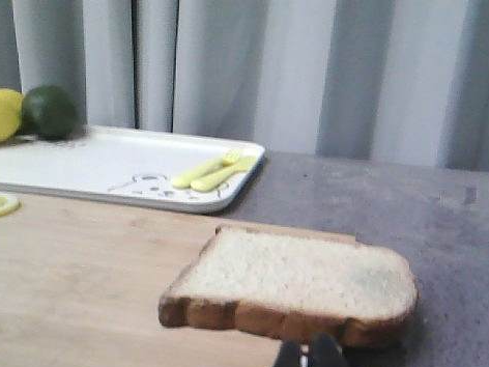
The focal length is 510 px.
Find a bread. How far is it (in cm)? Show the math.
Position in the image: (275, 285)
Edges: (180, 274), (415, 302)
Size in pixels = √((415 − 180)² + (302 − 274)²) = 237 px
Actual size ≈ 13.6 cm
Depth = focal length × actual size / size in pixels = 510 × 13.6 / 237 = 29.3 cm
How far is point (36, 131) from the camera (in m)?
0.657
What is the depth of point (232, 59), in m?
0.737
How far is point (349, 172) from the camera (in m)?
0.672
